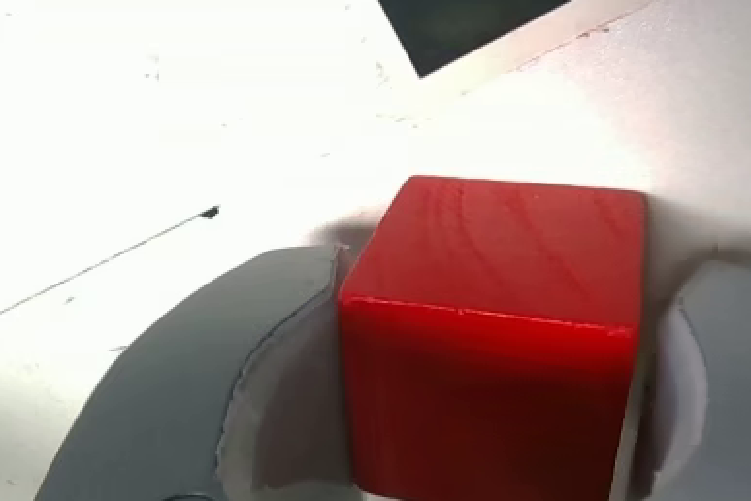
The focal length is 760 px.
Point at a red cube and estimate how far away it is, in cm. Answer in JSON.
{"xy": [489, 303], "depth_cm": 10.2}
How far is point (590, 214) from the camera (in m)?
0.119
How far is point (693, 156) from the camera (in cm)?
11.8
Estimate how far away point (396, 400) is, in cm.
11.2
